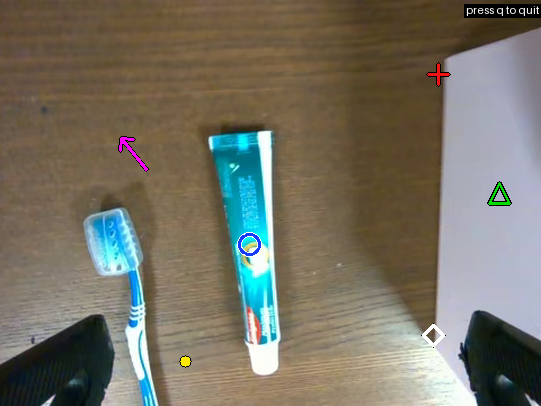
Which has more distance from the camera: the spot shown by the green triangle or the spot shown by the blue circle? the spot shown by the blue circle
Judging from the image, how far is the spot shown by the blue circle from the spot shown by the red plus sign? about 14.8 cm
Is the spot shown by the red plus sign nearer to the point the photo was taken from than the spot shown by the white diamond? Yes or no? yes
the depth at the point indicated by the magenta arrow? about 21.3 cm
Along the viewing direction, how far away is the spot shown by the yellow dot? about 24.5 cm
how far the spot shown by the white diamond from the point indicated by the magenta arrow about 23.8 cm
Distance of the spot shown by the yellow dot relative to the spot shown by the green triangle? about 21.2 cm
